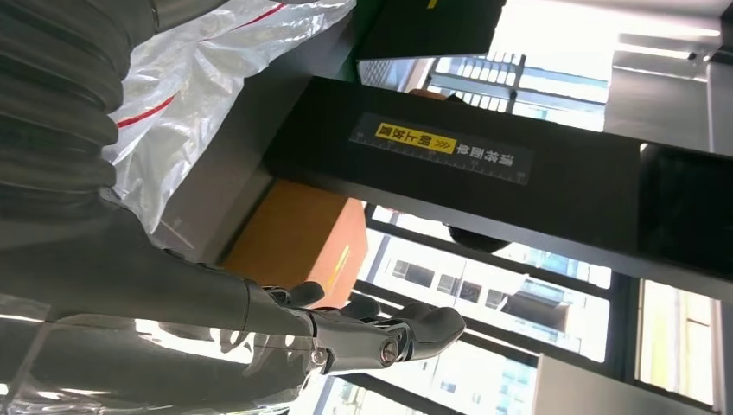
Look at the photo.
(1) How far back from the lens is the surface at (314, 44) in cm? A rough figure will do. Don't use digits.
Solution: fifty-one centimetres
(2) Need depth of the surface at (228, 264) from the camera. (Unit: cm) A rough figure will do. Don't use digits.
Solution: forty-eight centimetres
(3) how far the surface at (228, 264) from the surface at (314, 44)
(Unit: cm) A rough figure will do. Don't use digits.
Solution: thirty-two centimetres
